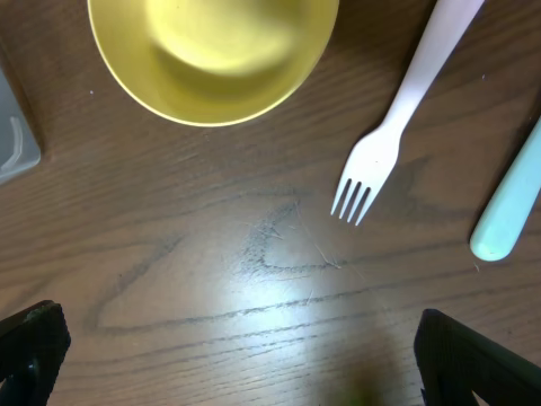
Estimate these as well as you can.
Q1. how far away is pixel 241,378 from pixel 230,187
Report lengths in inches. Round it.
A1. roughly 6 inches

Q2. Check whether the distance from the camera to pixel 46,379 is below 8 inches. Answer yes or no.
A2. Yes.

Q3. I'd like the distance from the camera to pixel 485,218. Report lengths in inches. Round it.
A3. 9 inches, roughly.

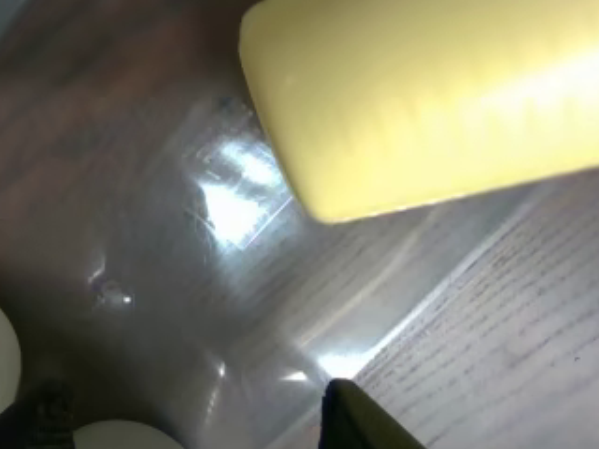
Q4. how far away is pixel 208,343 from pixel 379,182
Report lengths in inches. Round it.
A4. roughly 4 inches

Q5. Check whether the distance from the camera to pixel 379,182 is below 3 inches. Answer yes or no.
A5. No.

Q6. I'd like the distance from the camera to pixel 208,343. Report lengths in inches. Round it.
A6. 8 inches, roughly.

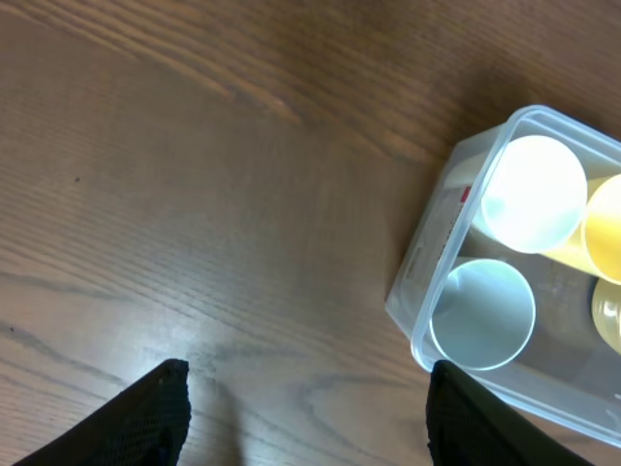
Q7. how far away is pixel 571,368 from pixel 444,84
Report lengths in inches. Round it.
A7. roughly 11 inches

Q8. Check whether the distance from the camera to pixel 595,183 is below 20 inches. Answer yes or no.
A8. Yes.

Q9. I'd like the distance from the camera to pixel 250,48. Report lengths in inches. Round it.
A9. 13 inches, roughly.

